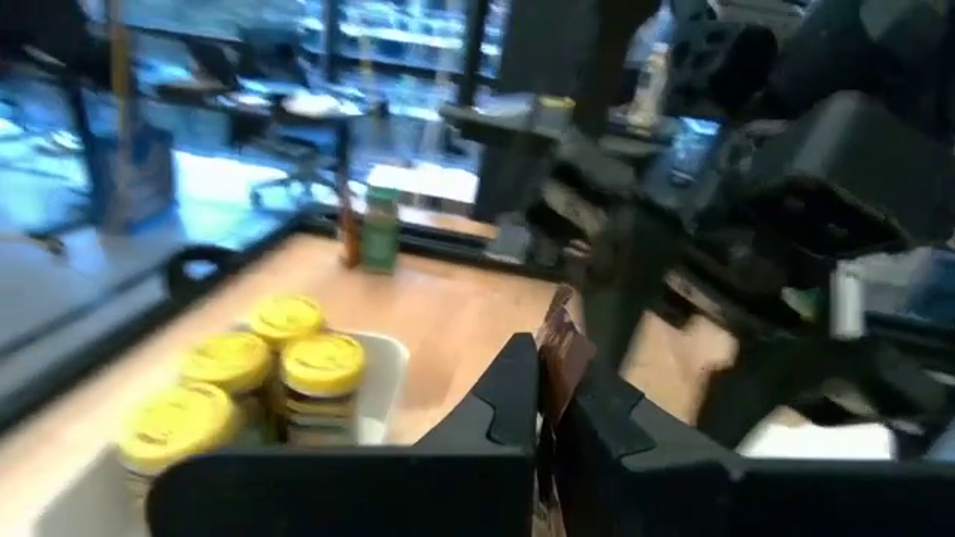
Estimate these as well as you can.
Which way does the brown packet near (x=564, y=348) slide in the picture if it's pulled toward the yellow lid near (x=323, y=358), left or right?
Left.
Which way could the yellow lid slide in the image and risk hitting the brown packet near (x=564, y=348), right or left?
Right.
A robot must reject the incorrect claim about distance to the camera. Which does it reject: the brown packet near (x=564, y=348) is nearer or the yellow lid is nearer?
The yellow lid is nearer.
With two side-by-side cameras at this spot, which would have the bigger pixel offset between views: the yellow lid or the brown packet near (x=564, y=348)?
The brown packet.
